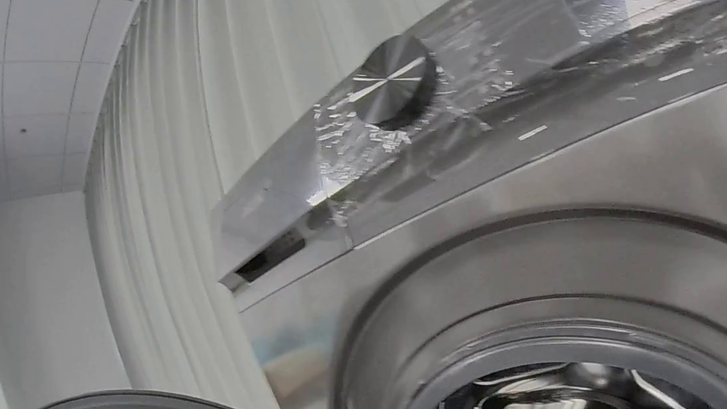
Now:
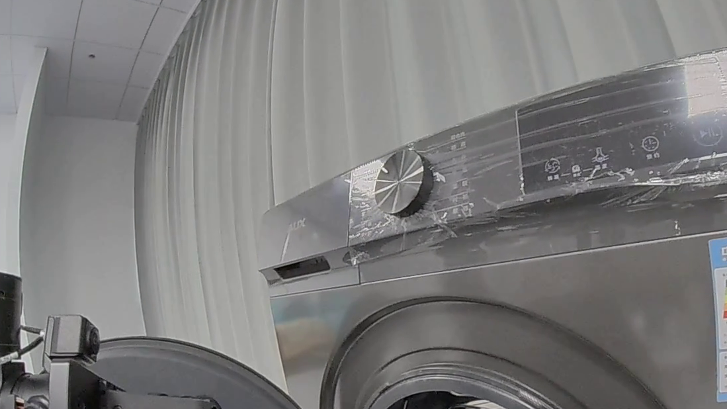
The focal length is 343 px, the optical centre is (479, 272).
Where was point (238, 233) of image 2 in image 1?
[203, 271]
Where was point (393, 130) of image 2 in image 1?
hidden
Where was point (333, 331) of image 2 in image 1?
[329, 329]
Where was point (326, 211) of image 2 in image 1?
[289, 173]
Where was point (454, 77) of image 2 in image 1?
hidden
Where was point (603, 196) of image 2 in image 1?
[695, 19]
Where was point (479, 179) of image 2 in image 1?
[508, 40]
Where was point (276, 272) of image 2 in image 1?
[239, 276]
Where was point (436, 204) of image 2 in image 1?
[451, 93]
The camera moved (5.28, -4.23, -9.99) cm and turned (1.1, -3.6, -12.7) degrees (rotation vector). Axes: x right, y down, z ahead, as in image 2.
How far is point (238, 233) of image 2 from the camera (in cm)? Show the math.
In image 1: (203, 271)
Lens distortion: too large to triangulate
Depth ≈ 126.9 cm
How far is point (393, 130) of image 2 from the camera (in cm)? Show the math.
In image 1: hidden, so can't triangulate
Depth ≈ 92.6 cm
